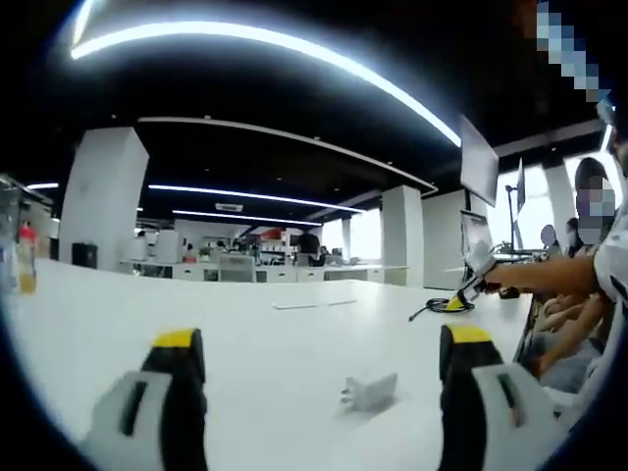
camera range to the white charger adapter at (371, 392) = 0.15 metres
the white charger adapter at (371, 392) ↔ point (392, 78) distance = 2.76 metres
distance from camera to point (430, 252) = 5.22 metres
